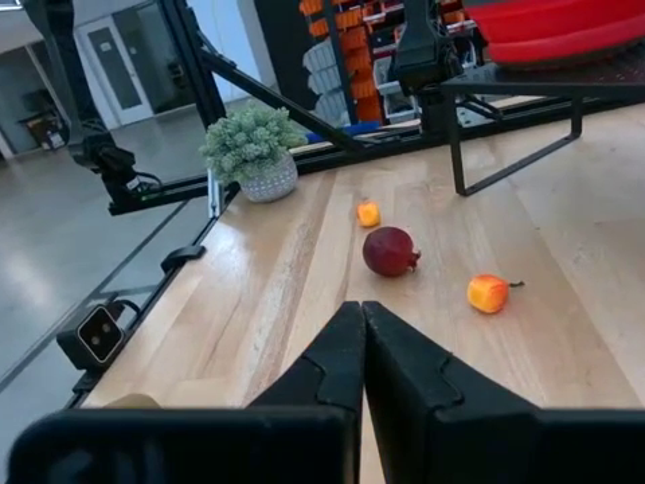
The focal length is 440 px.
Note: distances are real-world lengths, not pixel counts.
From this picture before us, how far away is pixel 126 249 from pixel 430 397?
10.584 ft

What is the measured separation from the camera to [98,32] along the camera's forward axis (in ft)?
15.713

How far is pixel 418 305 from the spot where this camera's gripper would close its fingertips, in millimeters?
278

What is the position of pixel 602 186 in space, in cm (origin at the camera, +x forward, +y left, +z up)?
(46.4, -29.8, 5.9)

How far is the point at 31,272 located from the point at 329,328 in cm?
363.7

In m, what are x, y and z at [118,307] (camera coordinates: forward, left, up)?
(0.464, 0.221, -0.071)

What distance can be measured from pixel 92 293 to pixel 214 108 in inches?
87.05

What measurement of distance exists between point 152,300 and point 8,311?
2.711 metres

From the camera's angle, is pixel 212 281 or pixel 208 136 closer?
pixel 212 281

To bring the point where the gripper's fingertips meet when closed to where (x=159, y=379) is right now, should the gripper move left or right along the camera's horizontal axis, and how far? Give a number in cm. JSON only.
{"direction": "left", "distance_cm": 15.4}

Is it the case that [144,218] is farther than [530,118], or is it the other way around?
[144,218]

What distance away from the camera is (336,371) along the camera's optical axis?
0.224 ft

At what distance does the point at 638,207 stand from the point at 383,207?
10.55 inches

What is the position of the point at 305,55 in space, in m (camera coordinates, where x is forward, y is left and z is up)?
(2.817, 0.111, 1.206)

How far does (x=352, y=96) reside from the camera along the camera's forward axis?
2815 mm

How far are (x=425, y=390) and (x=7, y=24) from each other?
6.167 metres

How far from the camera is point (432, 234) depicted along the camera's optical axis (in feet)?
1.544

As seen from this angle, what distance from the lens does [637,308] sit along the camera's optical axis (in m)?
0.308

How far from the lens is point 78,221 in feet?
12.527

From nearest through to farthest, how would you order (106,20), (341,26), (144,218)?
(341,26)
(144,218)
(106,20)

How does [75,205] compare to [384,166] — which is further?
[75,205]

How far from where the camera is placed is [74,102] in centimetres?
73.3

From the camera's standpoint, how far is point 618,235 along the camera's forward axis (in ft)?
1.265

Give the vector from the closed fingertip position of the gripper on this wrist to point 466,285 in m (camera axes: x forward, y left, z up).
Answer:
(0.272, -0.117, -0.019)

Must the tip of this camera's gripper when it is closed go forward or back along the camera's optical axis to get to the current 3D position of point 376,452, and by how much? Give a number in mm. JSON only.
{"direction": "forward", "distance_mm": 156}

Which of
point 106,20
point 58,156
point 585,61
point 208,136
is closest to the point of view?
point 585,61

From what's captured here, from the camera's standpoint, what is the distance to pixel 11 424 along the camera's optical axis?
168.5 cm
